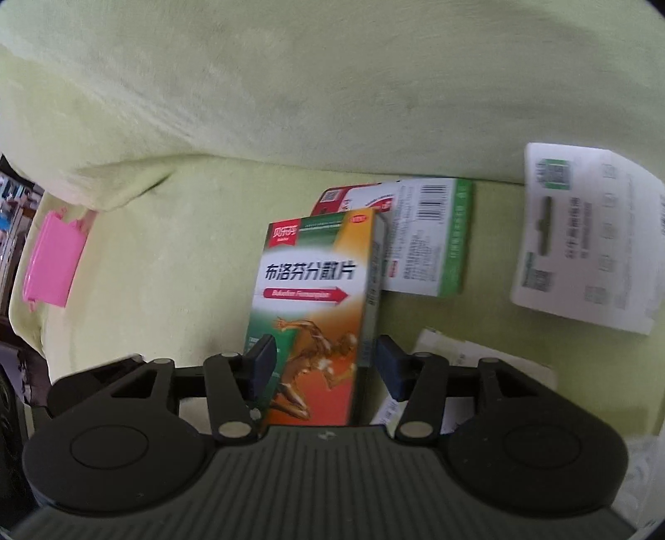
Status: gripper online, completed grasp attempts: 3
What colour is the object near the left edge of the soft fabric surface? It is pink.
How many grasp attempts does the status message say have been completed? The status message says 3 grasp attempts have been completed.
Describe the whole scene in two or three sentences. A black two-fingered gripper reaches over a soft, pale yellow-green surface that looks like a covered sofa or chair. Printed boxes, including one with Chinese text and a picture of a running figure, lie on it along with white printed papers or cards. A pink object sits near the left edge.
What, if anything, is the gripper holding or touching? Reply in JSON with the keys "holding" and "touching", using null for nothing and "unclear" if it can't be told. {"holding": null, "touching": "unclear"}
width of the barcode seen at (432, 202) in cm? 1.7
